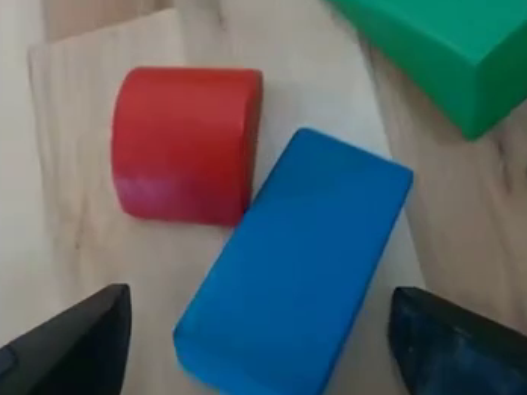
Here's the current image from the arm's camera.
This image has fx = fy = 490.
Approaching the red half-round block near x=185, y=146 to sweep it over to the blue bar: come at it from the left or right, in camera terms?
A. right B. left
=> B. left
In a left-right mirrored copy of the photo, which side of the red half-round block near x=185, y=146 is the blue bar on, left or right?
A. right B. left
=> B. left
